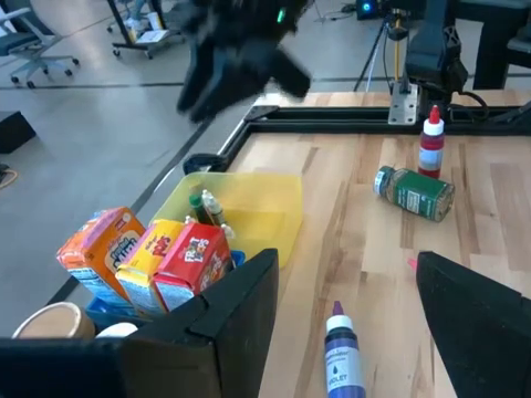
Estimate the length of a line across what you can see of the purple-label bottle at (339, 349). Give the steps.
Real span ≈ 3.5 cm
Endpoints: (325, 351), (358, 348)
Apparent span = √((358 - 325)² + (351 - 348)²) = 33 px
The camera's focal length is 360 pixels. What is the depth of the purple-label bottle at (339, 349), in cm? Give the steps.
Depth = focal length × real span / apparent span = 360 × 3.5 / 33 = 38.2 cm
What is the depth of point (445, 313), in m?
0.088
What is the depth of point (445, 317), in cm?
8.8
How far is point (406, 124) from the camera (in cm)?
70.3
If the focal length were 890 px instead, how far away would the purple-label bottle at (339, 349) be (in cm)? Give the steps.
Depth = focal length × real span / apparent span = 890 × 3.5 / 33 = 94.4 cm
